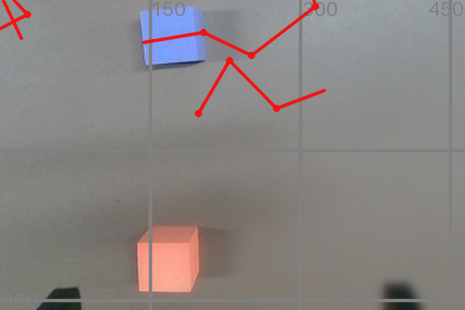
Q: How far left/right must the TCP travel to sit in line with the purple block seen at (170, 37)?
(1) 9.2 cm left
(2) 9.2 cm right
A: 1
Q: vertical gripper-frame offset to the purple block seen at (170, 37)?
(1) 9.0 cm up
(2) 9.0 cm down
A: 1
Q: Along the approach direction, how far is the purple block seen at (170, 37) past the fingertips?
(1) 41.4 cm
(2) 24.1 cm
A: 1
